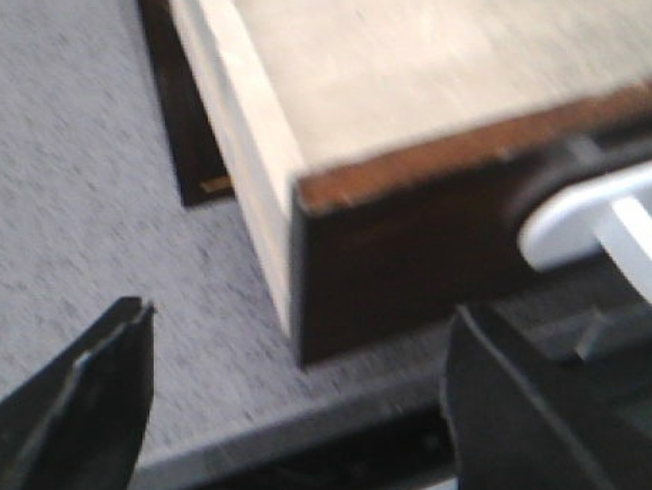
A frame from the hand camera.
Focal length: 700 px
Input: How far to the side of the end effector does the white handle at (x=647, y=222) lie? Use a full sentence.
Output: The lateral move that lines the hand up with the white handle at (x=647, y=222) is 8.2 centimetres to the right.
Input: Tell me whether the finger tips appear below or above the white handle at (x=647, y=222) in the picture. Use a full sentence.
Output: The finger tips appear below the white handle at (x=647, y=222) in the picture.
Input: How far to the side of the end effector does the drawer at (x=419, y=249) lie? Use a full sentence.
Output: The lateral move that lines the hand up with the drawer at (x=419, y=249) is 2.7 centimetres to the right.
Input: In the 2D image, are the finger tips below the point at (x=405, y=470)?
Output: No.
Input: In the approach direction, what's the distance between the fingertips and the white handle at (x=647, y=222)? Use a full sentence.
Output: The approach-axis offset between the TCP and the white handle at (x=647, y=222) is 5.2 centimetres.
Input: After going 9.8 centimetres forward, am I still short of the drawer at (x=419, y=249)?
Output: No
